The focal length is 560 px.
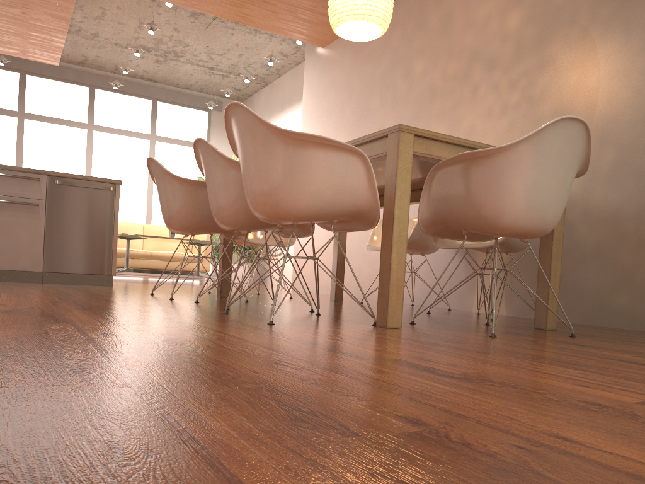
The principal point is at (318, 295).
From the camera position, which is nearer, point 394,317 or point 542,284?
point 394,317

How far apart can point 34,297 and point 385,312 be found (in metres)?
1.79

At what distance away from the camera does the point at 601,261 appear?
3277 millimetres

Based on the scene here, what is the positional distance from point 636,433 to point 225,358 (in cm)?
78

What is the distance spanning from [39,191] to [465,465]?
15.1 ft

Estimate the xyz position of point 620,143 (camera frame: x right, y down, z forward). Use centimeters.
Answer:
(174, -88, 321)

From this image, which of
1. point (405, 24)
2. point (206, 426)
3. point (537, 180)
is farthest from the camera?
point (405, 24)

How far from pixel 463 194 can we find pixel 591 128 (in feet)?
5.32

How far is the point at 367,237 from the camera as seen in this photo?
5426 millimetres

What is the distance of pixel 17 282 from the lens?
4337mm

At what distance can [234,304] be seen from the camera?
10.7ft

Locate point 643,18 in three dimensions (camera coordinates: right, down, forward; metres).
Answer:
(1.82, -1.55, 3.11)

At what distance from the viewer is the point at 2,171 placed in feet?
14.0

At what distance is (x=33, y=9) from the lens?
5.41m

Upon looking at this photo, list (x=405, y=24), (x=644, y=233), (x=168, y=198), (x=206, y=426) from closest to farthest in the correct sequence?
(x=206, y=426)
(x=644, y=233)
(x=168, y=198)
(x=405, y=24)

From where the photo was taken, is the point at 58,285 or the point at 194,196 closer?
the point at 194,196

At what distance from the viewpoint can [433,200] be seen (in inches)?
95.8

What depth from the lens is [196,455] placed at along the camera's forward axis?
22.4 inches

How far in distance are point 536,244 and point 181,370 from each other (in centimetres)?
319

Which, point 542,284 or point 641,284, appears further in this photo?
point 641,284

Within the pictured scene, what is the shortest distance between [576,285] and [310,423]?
3.14m

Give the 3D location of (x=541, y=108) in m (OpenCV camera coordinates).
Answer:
(1.48, -1.24, 3.69)

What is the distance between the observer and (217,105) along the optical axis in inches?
373
